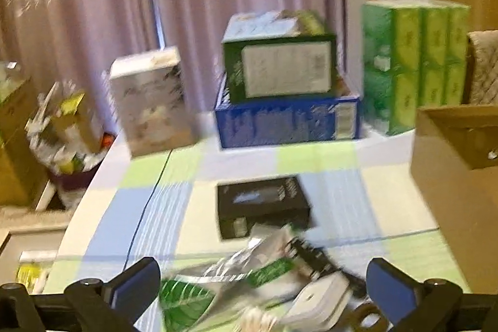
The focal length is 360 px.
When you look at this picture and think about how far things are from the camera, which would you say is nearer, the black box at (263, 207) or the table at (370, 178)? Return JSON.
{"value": "black box"}

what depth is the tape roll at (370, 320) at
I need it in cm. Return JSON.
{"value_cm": 37.3}

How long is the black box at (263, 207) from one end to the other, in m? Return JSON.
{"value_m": 0.127}

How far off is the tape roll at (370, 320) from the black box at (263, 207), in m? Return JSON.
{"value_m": 0.208}

